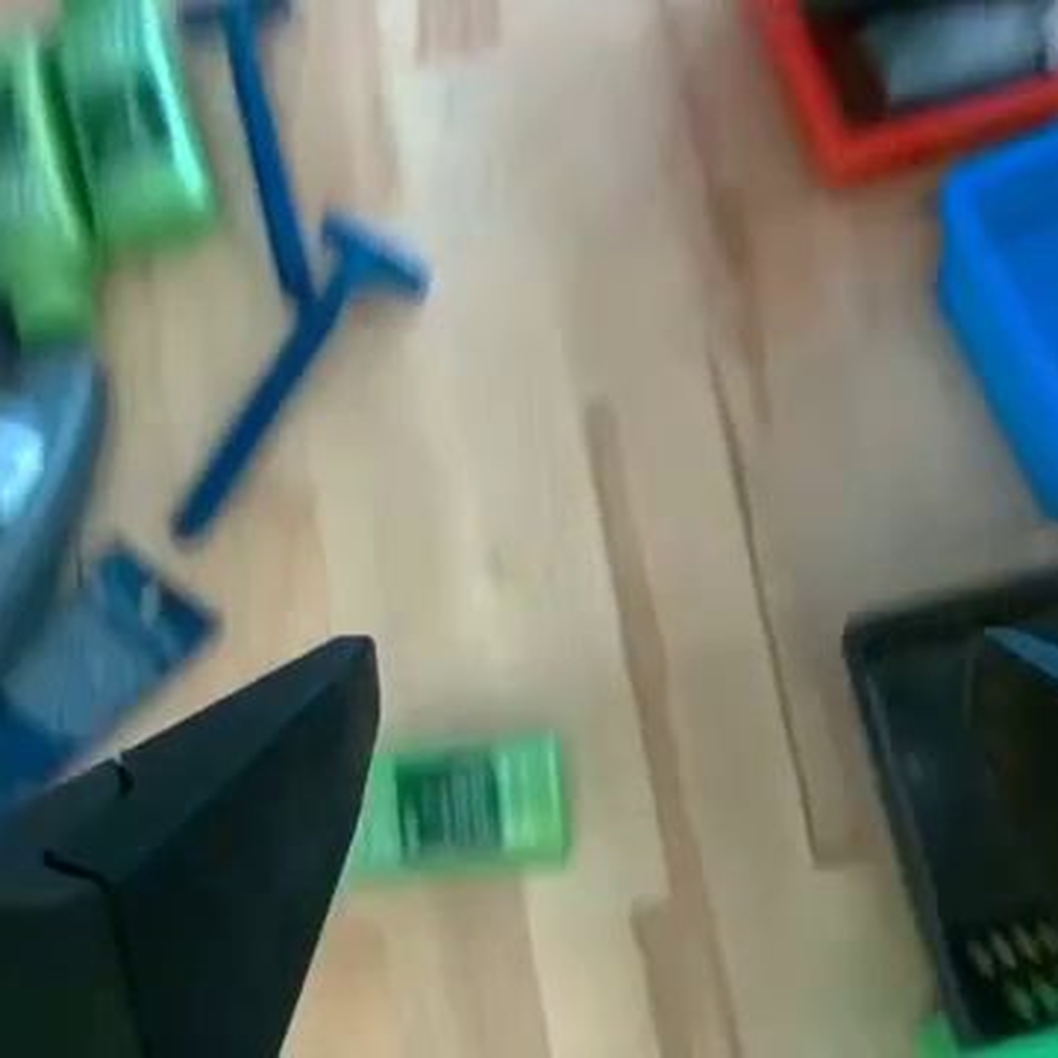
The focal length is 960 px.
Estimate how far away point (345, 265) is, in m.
0.301
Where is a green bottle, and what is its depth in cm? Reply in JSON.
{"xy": [116, 45], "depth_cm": 30.1}
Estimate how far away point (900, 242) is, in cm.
31.8
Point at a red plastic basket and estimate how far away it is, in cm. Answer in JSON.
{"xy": [859, 148], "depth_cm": 26.7}
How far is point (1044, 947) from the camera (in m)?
0.268
